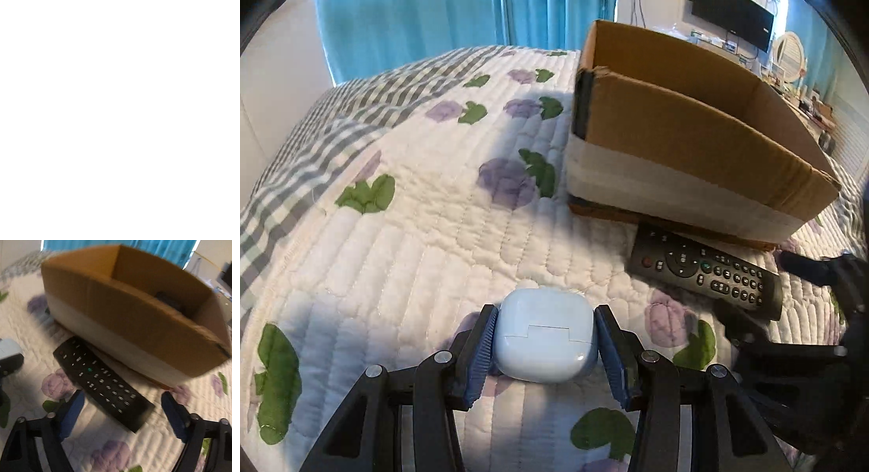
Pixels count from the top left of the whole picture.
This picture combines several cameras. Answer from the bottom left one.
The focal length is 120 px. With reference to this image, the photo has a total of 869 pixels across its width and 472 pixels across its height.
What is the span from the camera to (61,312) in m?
0.125

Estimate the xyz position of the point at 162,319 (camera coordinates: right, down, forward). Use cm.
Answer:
(2.9, -2.4, 6.9)

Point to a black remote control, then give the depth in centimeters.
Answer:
(102, 380), 13.3 centimeters

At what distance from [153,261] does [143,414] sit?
26.3 cm

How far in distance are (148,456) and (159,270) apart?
304 millimetres

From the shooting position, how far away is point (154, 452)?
9.8 cm

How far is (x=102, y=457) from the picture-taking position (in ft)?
0.302

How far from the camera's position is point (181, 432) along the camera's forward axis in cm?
5.8

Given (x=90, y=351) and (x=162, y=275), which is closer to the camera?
(x=90, y=351)

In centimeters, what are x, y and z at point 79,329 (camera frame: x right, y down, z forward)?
(-4.4, -3.2, 13.2)

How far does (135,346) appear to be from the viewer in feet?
0.339

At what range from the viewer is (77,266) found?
0.132 metres

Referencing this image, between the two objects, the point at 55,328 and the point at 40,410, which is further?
the point at 55,328

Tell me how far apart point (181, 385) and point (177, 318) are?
11.8cm

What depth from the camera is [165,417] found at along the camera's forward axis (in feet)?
0.414

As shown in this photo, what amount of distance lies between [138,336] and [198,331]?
0.155 ft

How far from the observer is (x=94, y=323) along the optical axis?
107 millimetres

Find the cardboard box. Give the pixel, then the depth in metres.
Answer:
[133, 321], 0.083 metres

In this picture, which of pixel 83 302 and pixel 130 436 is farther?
pixel 130 436
